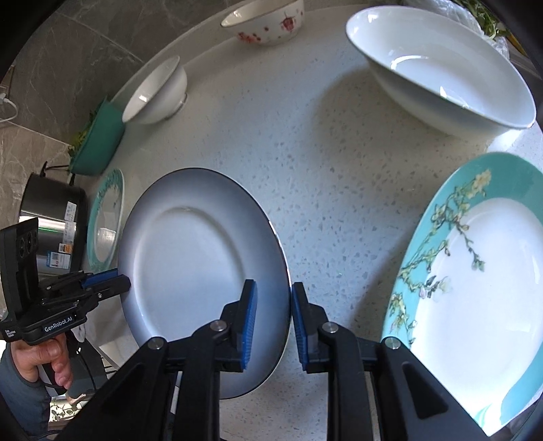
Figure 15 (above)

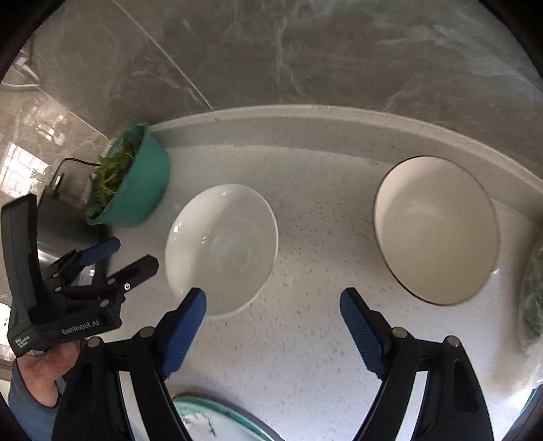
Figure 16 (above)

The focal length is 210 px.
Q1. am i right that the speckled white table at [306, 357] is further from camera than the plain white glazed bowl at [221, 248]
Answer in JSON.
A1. {"answer": false}

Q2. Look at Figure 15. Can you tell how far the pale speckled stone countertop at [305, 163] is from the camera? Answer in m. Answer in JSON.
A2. {"answer_m": 0.134}

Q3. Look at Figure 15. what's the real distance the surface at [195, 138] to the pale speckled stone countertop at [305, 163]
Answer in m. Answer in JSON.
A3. {"answer_m": 0.136}

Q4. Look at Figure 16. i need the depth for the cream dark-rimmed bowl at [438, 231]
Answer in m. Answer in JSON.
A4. {"answer_m": 0.162}

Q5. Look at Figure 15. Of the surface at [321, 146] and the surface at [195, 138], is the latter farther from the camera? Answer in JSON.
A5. {"answer": true}

